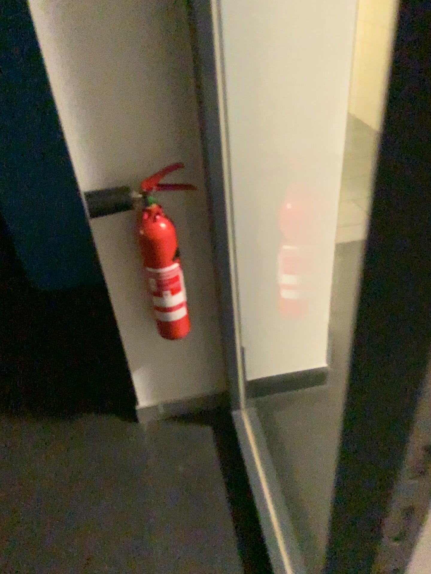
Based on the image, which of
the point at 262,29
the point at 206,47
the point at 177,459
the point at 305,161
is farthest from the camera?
the point at 177,459

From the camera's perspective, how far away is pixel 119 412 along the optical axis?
5.73 feet

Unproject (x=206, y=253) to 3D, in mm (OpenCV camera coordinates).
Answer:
(-23, -80, 1364)

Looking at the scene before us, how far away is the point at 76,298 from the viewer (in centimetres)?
236

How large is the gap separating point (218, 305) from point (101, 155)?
22.8 inches

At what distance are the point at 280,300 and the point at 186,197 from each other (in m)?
0.49

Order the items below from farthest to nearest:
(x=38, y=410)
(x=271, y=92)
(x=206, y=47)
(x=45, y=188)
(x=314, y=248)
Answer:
(x=45, y=188) → (x=38, y=410) → (x=314, y=248) → (x=271, y=92) → (x=206, y=47)

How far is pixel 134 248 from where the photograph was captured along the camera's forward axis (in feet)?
4.15

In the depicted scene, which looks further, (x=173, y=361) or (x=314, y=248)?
(x=173, y=361)

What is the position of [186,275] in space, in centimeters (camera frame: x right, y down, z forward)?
(-8, -1, 138)

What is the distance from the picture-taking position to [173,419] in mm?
1707

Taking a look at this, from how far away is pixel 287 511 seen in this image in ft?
4.38

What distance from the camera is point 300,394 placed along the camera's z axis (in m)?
1.79

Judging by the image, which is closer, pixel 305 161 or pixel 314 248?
pixel 305 161

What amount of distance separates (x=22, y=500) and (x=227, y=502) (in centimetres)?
65

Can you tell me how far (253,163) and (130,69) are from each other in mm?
387

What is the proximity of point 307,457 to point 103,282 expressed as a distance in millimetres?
863

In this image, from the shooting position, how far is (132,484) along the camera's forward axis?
1503 millimetres

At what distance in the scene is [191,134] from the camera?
3.78 feet

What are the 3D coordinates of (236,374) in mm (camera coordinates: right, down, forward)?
(69, 304, 1526)

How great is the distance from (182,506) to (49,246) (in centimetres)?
139

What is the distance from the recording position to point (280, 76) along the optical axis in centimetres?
112

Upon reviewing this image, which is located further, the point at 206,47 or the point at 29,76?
the point at 29,76
